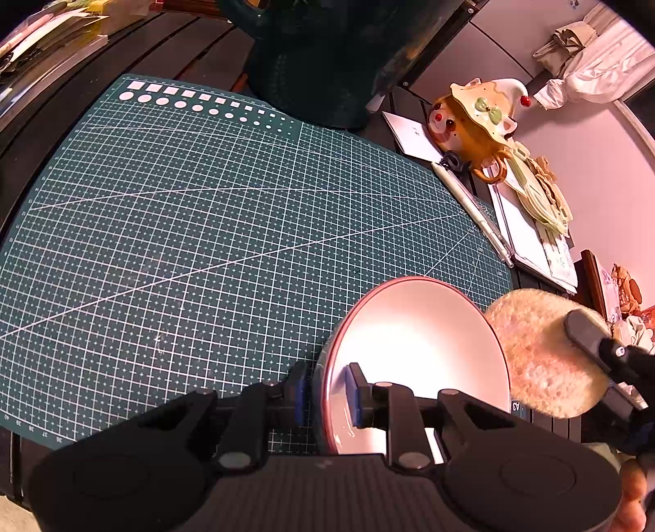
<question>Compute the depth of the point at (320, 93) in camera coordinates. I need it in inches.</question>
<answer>8.7 inches</answer>
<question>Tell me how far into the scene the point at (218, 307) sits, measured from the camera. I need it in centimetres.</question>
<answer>16.2 centimetres</answer>
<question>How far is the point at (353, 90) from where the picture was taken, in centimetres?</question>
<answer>22.3 centimetres</answer>
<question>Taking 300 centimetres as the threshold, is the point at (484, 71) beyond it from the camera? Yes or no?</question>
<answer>no</answer>
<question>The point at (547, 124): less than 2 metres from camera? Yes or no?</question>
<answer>yes</answer>
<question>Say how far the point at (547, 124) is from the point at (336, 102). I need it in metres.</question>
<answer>1.609 metres</answer>
